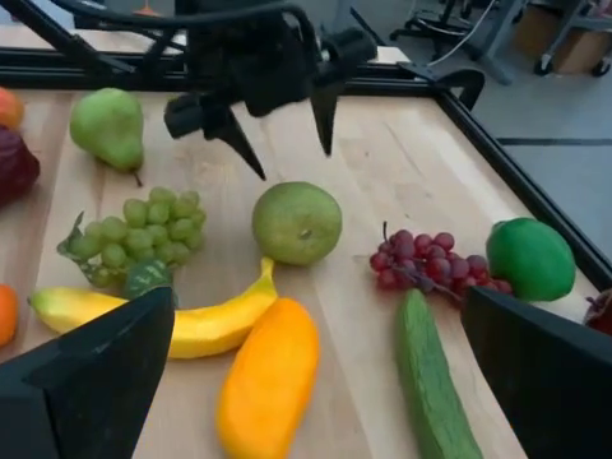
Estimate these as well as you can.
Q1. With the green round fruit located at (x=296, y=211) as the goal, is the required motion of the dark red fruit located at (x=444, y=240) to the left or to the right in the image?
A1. left

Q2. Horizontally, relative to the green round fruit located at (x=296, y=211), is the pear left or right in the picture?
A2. left

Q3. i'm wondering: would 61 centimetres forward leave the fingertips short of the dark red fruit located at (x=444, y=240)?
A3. No.

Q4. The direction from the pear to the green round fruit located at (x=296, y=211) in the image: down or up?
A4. down

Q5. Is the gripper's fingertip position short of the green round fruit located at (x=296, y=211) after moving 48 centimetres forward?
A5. No.

